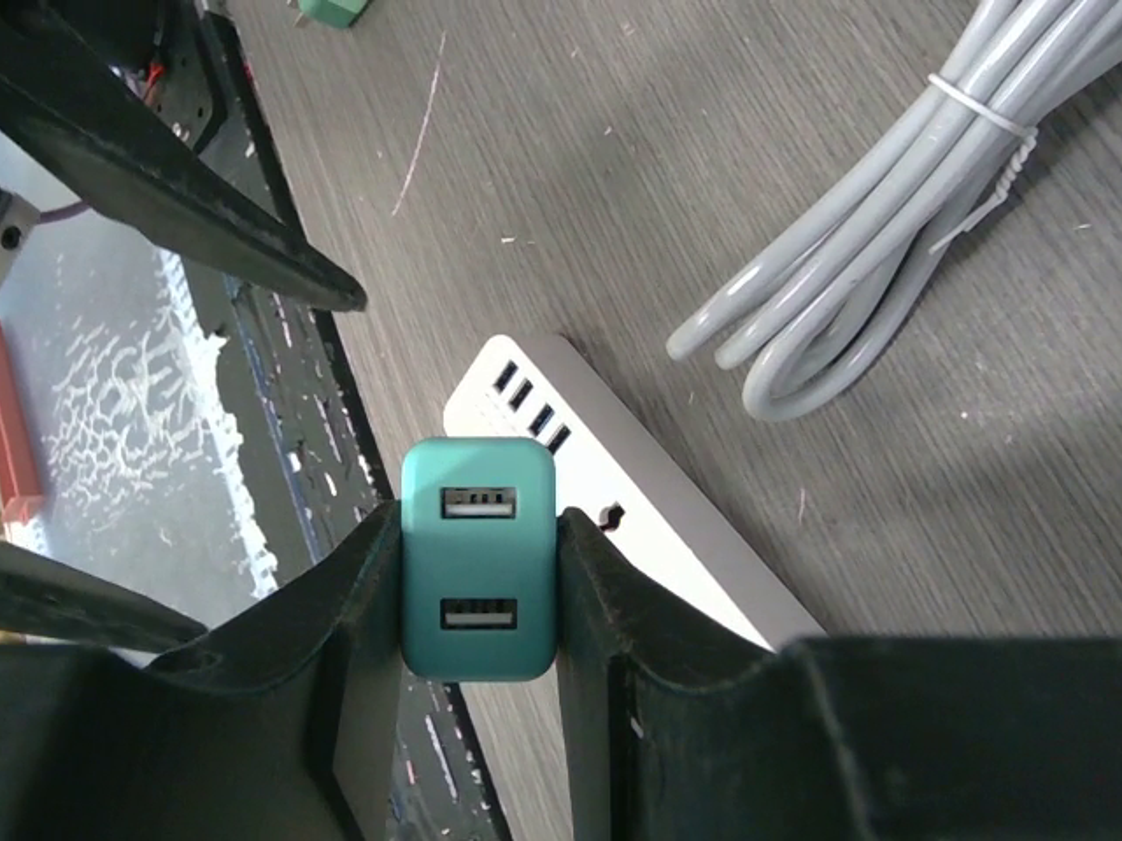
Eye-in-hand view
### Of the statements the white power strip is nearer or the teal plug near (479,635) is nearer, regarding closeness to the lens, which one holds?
the teal plug is nearer

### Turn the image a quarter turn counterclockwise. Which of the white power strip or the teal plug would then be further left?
the white power strip

